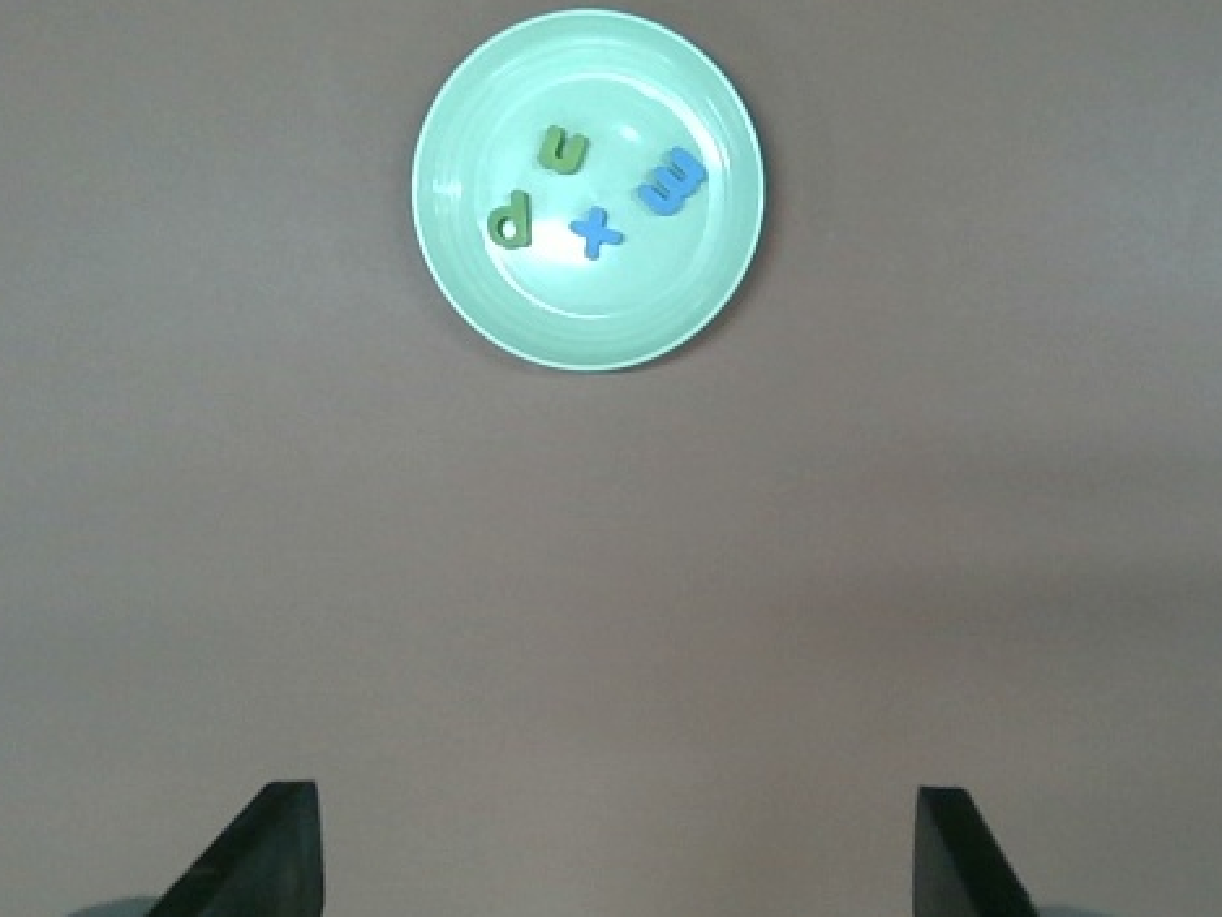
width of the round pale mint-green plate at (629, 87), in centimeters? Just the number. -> 19.9
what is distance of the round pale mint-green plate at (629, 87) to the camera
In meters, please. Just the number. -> 0.579
